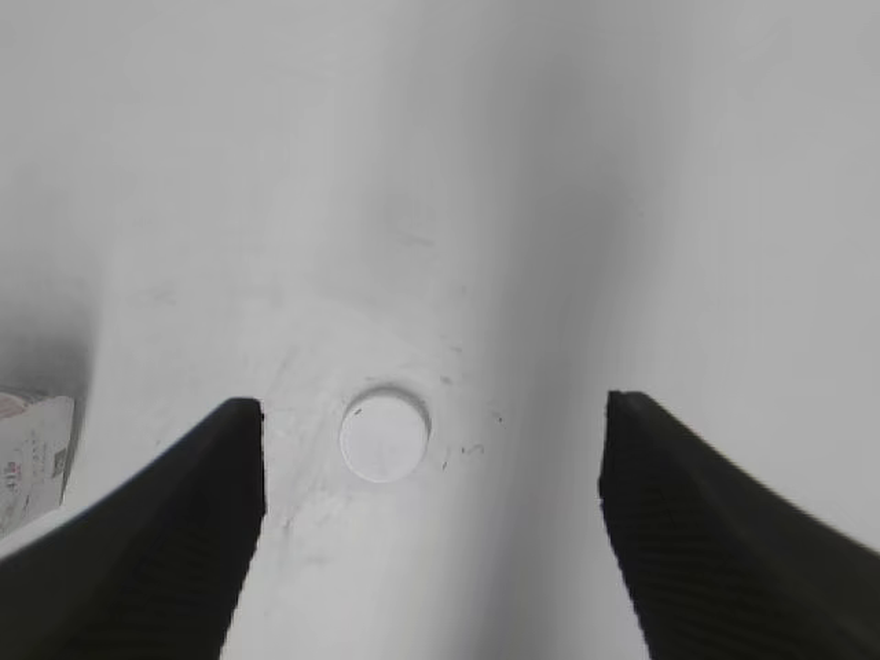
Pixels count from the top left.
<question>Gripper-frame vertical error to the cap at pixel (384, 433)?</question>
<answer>10.5 cm down.</answer>
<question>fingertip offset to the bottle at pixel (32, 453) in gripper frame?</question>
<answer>15.6 cm left / 8.9 cm down / 12.3 cm forward.</answer>
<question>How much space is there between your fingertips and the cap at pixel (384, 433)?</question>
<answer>Roughly 18.6 cm.</answer>
